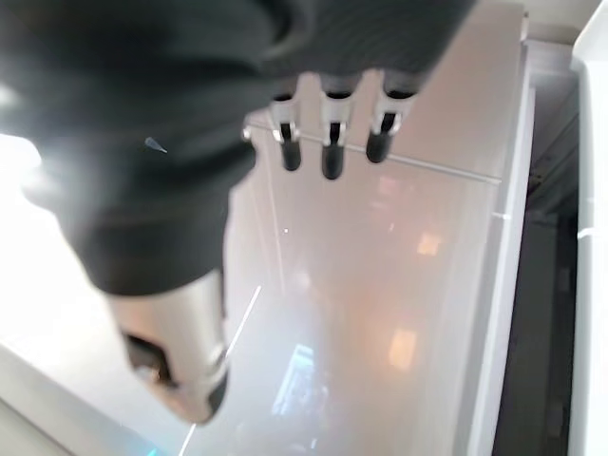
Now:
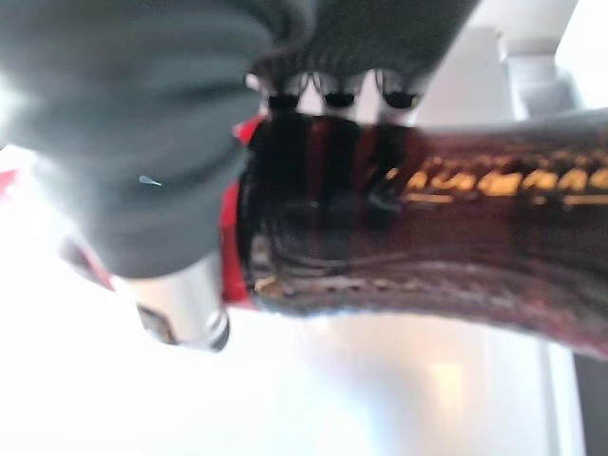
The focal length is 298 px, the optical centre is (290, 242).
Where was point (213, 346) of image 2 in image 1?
on the gripper
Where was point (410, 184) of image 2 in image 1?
moved
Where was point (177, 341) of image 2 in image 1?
on the gripper
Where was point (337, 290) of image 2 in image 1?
moved
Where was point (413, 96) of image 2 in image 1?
on the gripper
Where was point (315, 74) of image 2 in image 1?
on the gripper
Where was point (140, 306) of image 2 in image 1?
on the gripper
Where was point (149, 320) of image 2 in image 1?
on the gripper
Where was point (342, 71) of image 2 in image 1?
on the gripper
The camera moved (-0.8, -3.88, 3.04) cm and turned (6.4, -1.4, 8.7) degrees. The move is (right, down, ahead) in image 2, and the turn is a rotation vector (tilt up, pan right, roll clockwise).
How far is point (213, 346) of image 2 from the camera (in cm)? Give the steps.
Same point in image 1: it moves with the camera, so can't triangulate
Depth by eye ≈ 8.8 cm
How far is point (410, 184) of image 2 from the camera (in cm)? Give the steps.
Same point in image 1: it moved, so can't triangulate
Depth by eye ≈ 7.6 cm
